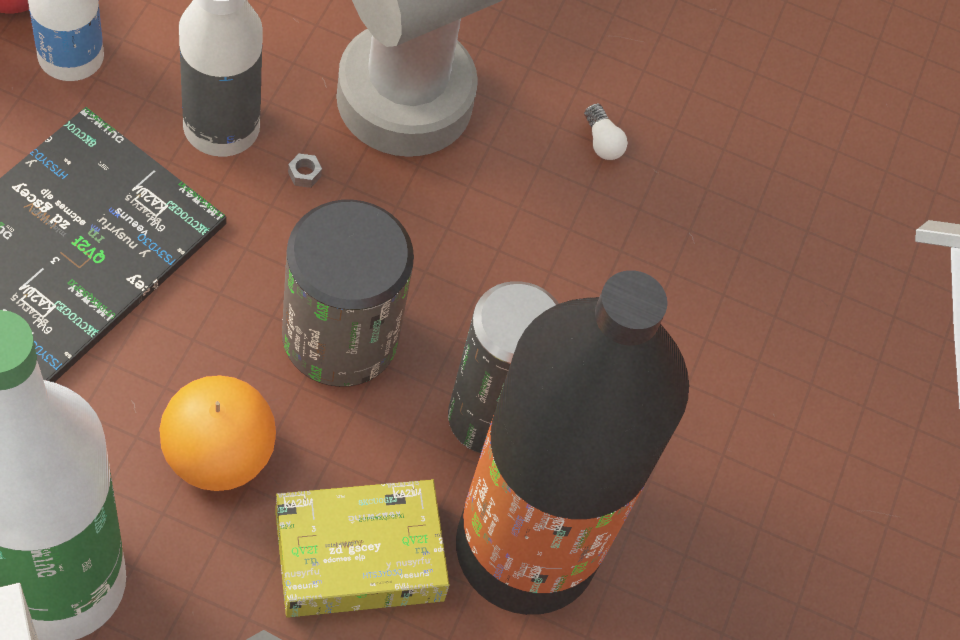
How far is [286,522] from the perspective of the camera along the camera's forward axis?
98.2cm

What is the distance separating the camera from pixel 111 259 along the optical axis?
1.070m

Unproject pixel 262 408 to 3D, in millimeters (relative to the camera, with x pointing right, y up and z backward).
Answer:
(-127, -52, -989)

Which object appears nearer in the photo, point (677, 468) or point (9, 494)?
point (9, 494)

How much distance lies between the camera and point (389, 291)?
38.28 inches

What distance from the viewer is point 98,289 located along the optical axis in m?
1.059

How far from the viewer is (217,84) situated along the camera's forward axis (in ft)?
3.470

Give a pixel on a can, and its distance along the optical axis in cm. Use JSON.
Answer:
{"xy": [345, 291], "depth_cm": 96.7}

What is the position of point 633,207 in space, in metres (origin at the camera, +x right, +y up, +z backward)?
(0.105, 0.077, -1.152)

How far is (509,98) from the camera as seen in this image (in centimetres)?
118.2

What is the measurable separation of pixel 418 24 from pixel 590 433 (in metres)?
0.337

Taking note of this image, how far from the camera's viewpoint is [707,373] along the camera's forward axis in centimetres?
109.9

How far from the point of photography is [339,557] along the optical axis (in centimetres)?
97.6

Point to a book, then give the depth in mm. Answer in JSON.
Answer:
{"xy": [91, 236], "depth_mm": 1076}

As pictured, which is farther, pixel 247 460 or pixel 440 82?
pixel 440 82

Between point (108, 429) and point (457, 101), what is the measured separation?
0.318 metres

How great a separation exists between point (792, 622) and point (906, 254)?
287 millimetres

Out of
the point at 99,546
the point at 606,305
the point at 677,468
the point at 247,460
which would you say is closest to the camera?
the point at 606,305

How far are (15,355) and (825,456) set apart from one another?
22.08 inches
